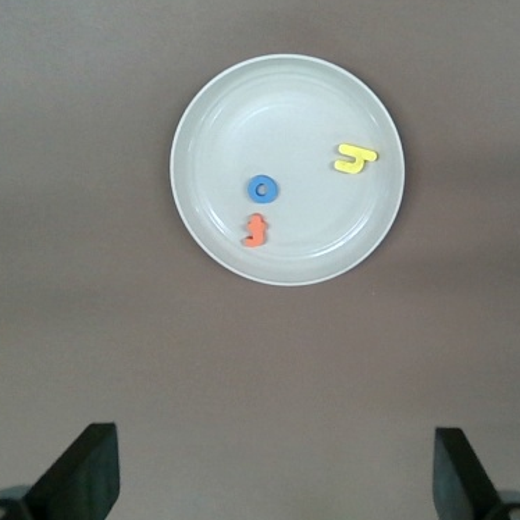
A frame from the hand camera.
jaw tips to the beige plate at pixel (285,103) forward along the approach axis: 0.306m
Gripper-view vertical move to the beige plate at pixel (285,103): Up
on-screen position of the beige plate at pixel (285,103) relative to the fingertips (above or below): Above
